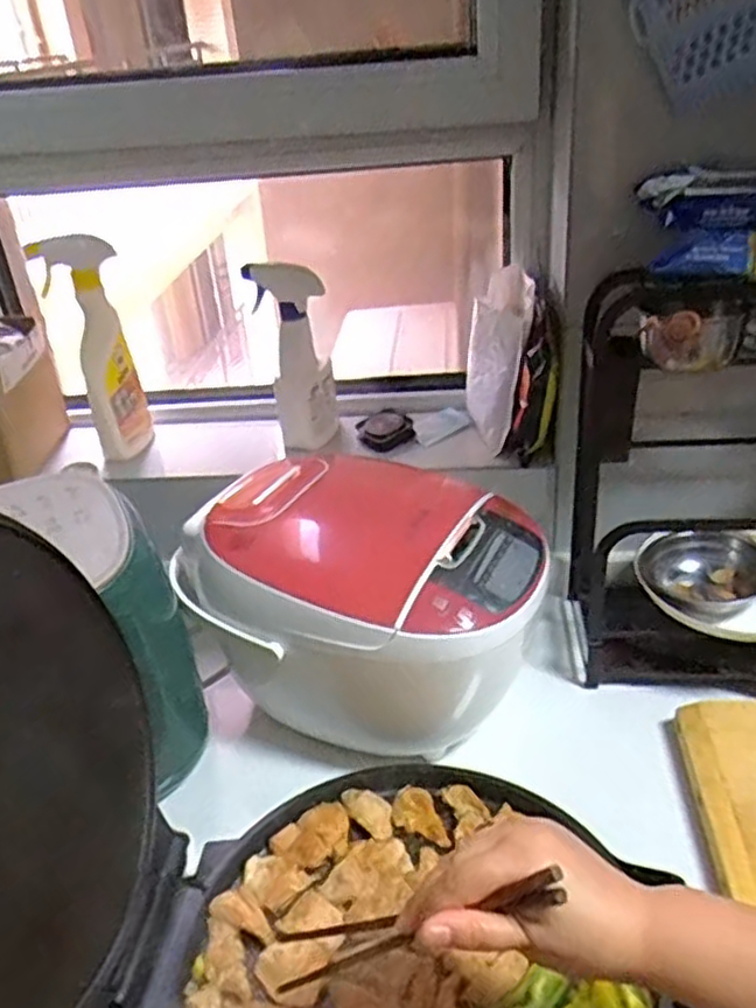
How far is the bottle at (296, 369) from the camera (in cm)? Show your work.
Edges: (277, 263), (323, 449)
True size ≈ 22.9 cm
Apparent size = sqrt((323 - 277)^2 + (449 - 263)^2) = 192 px
Focal length ≈ 810 px
Distance = focal length * true size / apparent size = 810 * 22.9 / 192 = 96.6 cm
